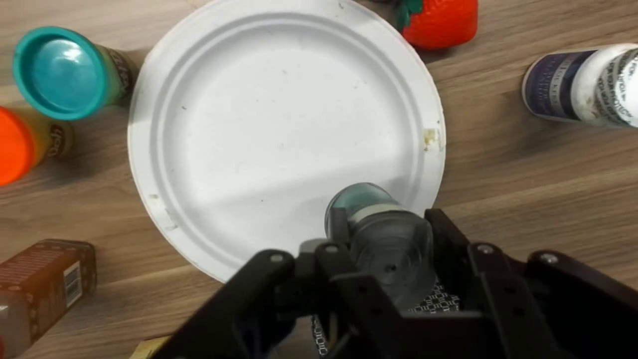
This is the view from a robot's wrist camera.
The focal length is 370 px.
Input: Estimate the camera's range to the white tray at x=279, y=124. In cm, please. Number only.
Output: 26.6
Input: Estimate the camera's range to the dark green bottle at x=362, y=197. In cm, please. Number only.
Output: 18.5
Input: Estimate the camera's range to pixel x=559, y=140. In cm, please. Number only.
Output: 27.1
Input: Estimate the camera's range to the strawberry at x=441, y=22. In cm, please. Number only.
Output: 21.3
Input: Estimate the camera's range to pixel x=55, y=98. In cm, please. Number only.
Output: 21.3
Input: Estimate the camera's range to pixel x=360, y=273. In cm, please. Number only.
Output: 10.5
